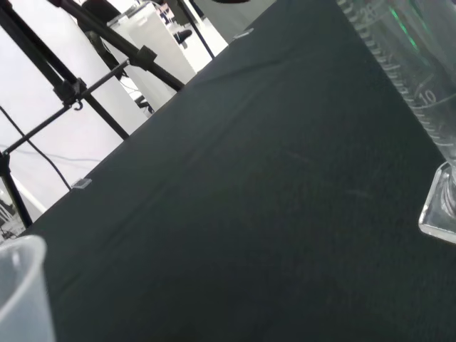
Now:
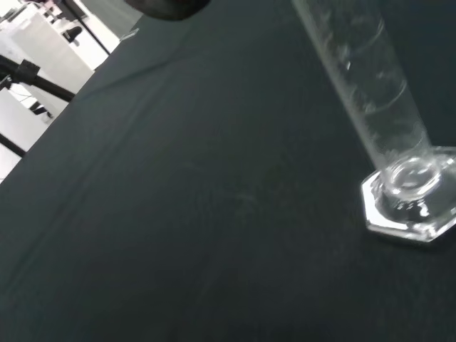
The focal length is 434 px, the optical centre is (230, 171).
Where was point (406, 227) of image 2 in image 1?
out of view
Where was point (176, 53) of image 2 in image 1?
[291, 51]
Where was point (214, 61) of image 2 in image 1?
[333, 59]
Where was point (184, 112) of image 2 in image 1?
[296, 106]
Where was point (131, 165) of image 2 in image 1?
[235, 152]
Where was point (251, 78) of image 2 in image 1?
[375, 77]
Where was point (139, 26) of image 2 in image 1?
[253, 26]
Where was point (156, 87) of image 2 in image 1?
[267, 81]
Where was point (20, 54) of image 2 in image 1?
hidden
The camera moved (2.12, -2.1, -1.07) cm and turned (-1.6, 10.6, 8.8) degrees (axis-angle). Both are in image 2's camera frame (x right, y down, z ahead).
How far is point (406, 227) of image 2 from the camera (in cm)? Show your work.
In image 1: out of view, so can't triangulate
Estimated depth ~ 22.3 cm
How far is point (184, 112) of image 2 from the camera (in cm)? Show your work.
In image 1: (296, 106)
Lens distortion: small
Without the rotation = (296, 106) rotated by (1.6, -10.6, -8.8) degrees = (204, 91)
Parallax in y = 91 - 112 = -21 px
Pixels from centre = 91 - 171 = -80 px
Depth = (focal length * move down - pixels from centre * move ahead) / parallax = (434 * (-2.1) - (-80) * (-1.07)) / (-21) = (-911.4 - 85.6) / (-21) = -997 / (-21) = 47.5 cm
